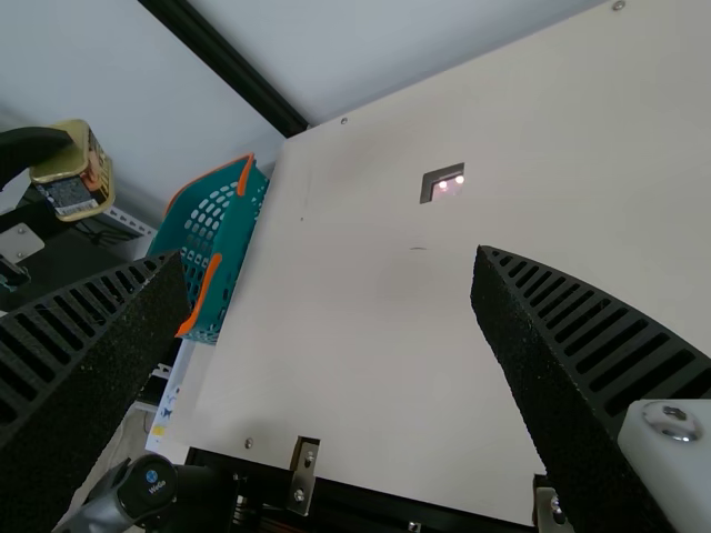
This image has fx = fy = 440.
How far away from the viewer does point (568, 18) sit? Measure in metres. I'd say 0.608 m.
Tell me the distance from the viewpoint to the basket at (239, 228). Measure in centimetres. Estimated at 79.2 cm.
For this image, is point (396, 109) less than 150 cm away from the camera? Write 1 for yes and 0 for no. 1
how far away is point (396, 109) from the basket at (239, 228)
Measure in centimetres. The distance is about 34.4 cm.
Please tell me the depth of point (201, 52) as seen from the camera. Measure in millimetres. Close to 746 mm.
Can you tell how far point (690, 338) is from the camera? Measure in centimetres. Around 34.2 cm.
